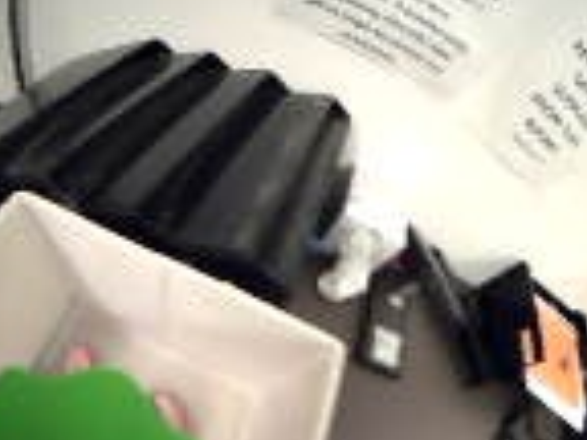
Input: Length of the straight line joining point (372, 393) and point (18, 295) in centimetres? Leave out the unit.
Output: 48.3
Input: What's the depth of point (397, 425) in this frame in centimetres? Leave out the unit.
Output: 39.9
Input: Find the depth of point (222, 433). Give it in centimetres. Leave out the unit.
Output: 28.2
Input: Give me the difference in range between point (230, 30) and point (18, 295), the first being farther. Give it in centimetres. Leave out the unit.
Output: 26.6
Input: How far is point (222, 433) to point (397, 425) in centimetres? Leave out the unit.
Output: 29.0
